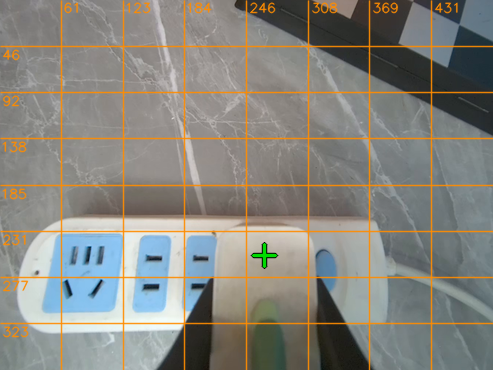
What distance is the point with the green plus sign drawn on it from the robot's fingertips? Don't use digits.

three centimetres

